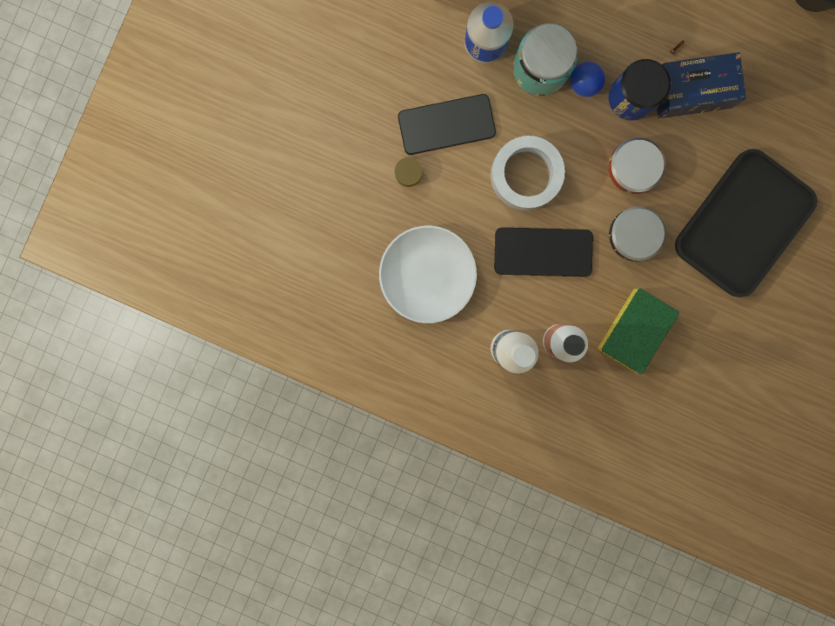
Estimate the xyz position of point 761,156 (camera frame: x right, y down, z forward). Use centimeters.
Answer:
(54.4, -24.7, 164.4)

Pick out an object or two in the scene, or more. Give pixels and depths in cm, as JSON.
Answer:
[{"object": "bottle", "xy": [565, 342], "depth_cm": 149.7}, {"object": "box", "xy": [703, 85], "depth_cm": 157.1}]

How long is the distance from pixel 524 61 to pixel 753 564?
87.0cm

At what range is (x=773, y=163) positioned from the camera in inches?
64.41

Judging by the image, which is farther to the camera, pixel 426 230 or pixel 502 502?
pixel 502 502

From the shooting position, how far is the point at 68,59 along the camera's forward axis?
7.916ft

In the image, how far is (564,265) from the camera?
1.64m

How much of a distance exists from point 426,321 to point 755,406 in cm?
54.2

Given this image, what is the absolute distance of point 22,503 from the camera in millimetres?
2425

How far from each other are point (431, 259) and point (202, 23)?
1.713ft

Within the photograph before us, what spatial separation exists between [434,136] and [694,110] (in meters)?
0.41

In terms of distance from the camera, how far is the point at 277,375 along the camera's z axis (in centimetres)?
242.1

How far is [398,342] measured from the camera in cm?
165.4

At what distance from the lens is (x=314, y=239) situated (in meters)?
1.65

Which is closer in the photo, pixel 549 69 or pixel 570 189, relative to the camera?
pixel 549 69

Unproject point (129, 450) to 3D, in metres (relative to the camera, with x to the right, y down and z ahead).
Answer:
(-0.673, 0.322, 2.423)

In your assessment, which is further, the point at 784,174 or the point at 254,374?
the point at 254,374

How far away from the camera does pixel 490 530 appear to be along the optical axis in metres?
2.43
